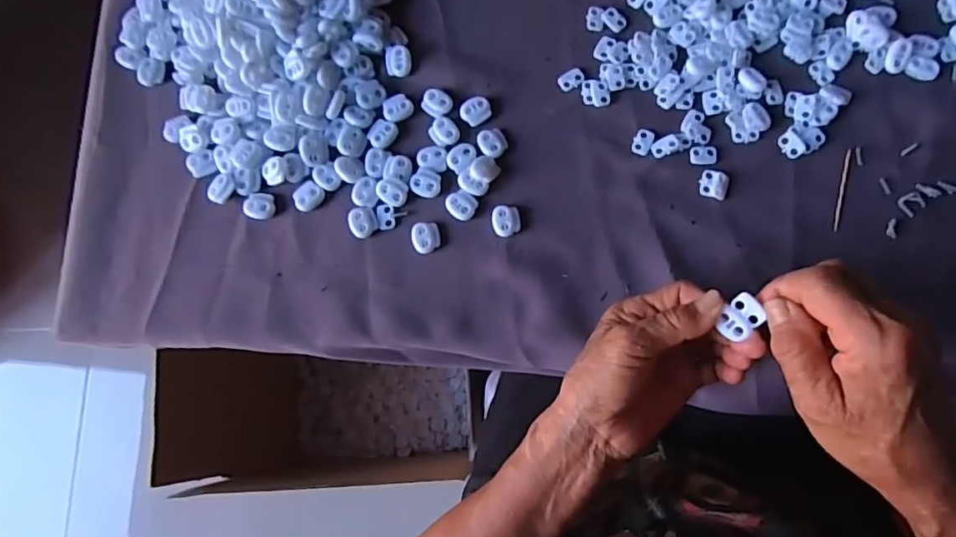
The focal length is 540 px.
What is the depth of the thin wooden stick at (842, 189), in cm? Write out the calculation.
Endpoints: (850, 148), (834, 232)
Real size: about 5.9 cm
Size in the image = sqrt((850 - 834)^2 + (232 - 148)^2) = 86 px
Depth = focal length * real size / size in the image = 540 * 5.9 / 86 = 37.0 cm
